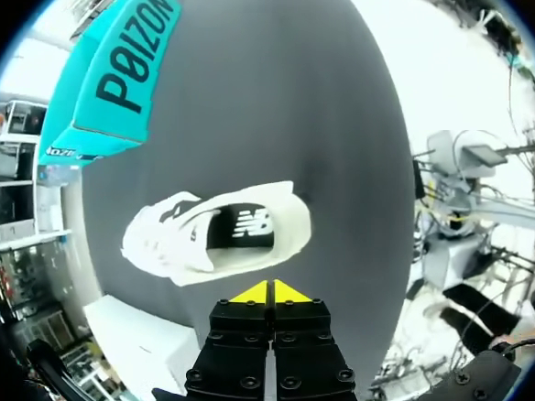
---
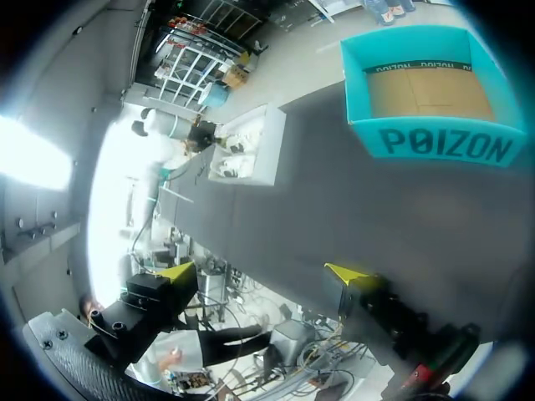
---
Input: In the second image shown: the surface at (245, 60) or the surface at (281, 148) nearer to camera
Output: The surface at (281, 148) is nearer.
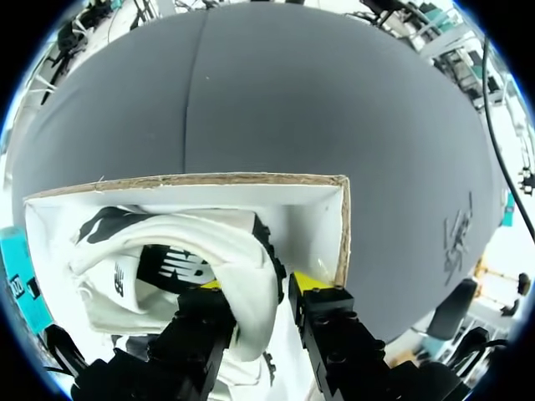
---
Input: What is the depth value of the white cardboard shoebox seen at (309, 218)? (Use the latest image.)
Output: The white cardboard shoebox seen at (309, 218) sits about 10.6 centimetres away.
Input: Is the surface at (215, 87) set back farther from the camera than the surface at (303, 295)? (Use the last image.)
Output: Yes.
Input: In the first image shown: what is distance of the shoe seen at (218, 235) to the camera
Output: Maybe 22.9 centimetres.
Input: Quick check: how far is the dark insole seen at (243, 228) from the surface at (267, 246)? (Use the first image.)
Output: Estimated: 3.5 centimetres.
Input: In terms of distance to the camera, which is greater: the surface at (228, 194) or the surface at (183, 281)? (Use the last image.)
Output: The farther one is the surface at (183, 281).
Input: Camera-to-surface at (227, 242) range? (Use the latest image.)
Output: I'd say 9.0 centimetres.
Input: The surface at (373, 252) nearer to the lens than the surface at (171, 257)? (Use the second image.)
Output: Yes.
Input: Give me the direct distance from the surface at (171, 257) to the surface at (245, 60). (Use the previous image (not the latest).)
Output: I get 421.8 centimetres.
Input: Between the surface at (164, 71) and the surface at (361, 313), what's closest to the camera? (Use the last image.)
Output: Closer: the surface at (164, 71)
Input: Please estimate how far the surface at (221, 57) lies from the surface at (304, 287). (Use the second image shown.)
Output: Somewhere around 360.1 centimetres.
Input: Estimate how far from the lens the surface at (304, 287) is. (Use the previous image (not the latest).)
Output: The camera is 44.9 centimetres from the surface at (304, 287).
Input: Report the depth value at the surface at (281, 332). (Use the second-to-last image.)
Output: Close to 96.3 centimetres.
